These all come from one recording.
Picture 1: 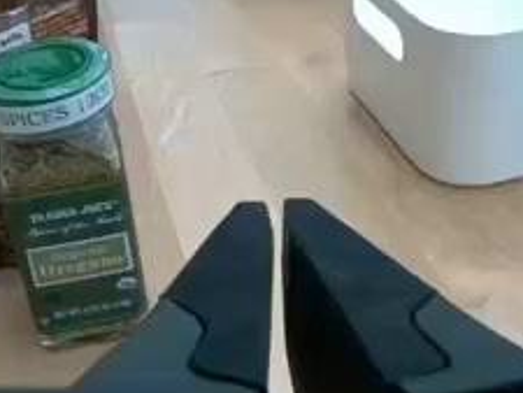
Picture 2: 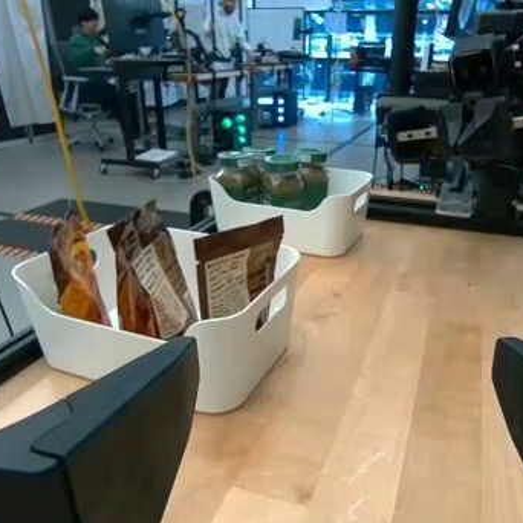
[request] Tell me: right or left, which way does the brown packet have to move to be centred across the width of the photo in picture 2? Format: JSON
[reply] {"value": "right"}
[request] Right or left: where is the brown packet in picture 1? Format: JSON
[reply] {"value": "left"}
